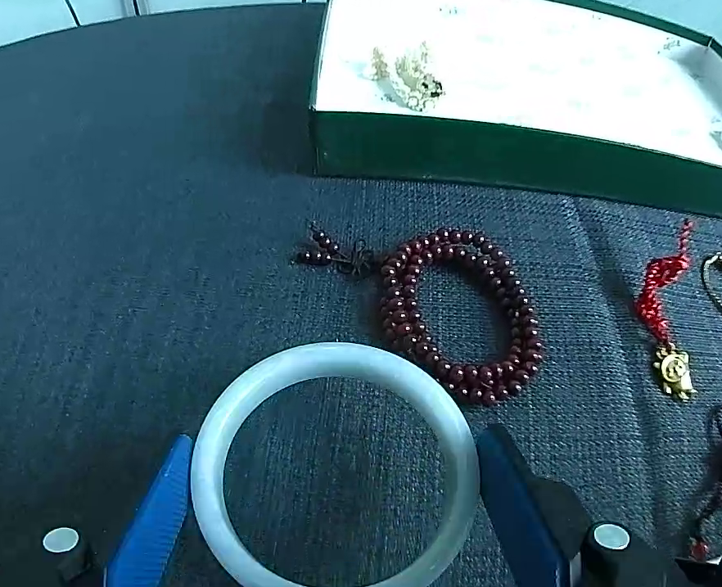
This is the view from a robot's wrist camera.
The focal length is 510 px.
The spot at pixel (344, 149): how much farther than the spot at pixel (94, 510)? 0.076 m.
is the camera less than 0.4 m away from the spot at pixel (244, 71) Yes.
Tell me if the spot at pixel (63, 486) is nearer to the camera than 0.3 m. Yes.
